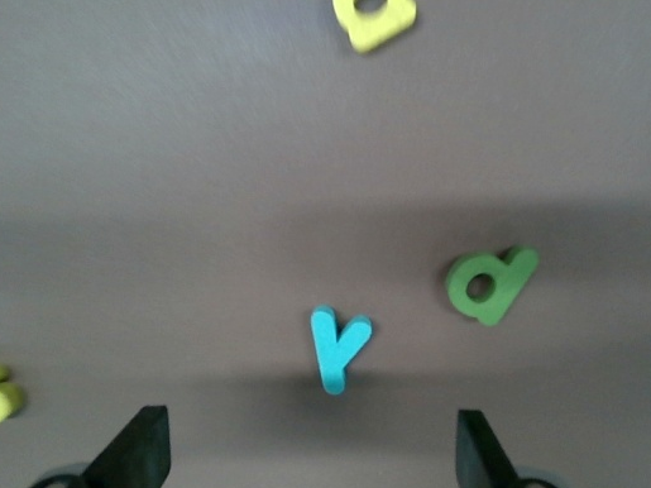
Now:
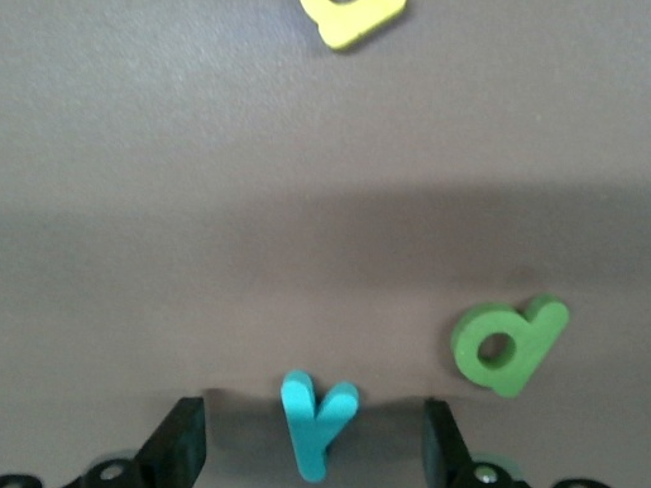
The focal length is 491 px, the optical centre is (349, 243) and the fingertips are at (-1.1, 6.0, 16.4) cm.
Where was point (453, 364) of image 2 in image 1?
[447, 300]
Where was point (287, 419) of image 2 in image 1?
[314, 340]
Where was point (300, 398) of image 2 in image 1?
[325, 324]
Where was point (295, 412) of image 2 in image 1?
[321, 335]
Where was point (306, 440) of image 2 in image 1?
[329, 358]
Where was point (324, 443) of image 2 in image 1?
[343, 362]
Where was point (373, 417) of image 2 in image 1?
[383, 344]
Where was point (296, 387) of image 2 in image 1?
[322, 316]
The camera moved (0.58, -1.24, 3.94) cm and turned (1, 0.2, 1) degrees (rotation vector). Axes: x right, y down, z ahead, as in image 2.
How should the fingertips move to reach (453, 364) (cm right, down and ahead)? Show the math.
Match in image 1: (447, 300)
Lens distortion: small
With the camera's turn undone = (447, 300) rotated by (-1, -0.2, -1) degrees = (446, 307)
Disparity in y = 307 - 364 = -57 px
Pixels from centre = 307 - 243 = 64 px
Depth = (focal length * move down - pixels from centre * move ahead) / disparity = (491 * (-1.24) - 64 * 3.94) / (-57) = (-608.84 - 252.16) / (-57) = -861 / (-57) = 15.1 cm
Right of the camera = (x - centre x) * depth / focal length = (453 - 349) * 15.1 / 491 = 3.2 cm
Down from the camera = (y - centre y) * depth / focal length = (364 - 243) * 15.1 / 491 = 3.7 cm
From the fingertips = (right, down, depth) - fingertips = (3.2, 3.7, 15.1) - (-1.1, 6.0, 16.4) = (4.3, -2.3, -1.3) cm
Between the fingers? no
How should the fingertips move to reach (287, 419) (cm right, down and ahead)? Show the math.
Match in image 1: (314, 340)
Lens distortion: small
With the camera's turn undone = (314, 340) rotated by (-1, -0.2, -1) degrees = (314, 350)
Disparity in y = 350 - 419 = -69 px
Pixels from centre = 350 - 243 = 107 px
Depth = (focal length * move down - pixels from centre * move ahead) / disparity = (491 * (-1.24) - 107 * 3.94) / (-69) = (-608.84 - 421.58) / (-69) = -1030.42 / (-69) = 14.9 cm
Right of the camera = (x - centre x) * depth / focal length = (287 - 349) * 14.9 / 491 = -1.9 cm
Down from the camera = (y - centre y) * depth / focal length = (419 - 243) * 14.9 / 491 = 5.3 cm
From the fingertips = (right, down, depth) - fingertips = (-1.9, 5.3, 14.9) - (-1.1, 6.0, 16.4) = (-0.8, -0.7, -1.5) cm
Between the fingers? yes
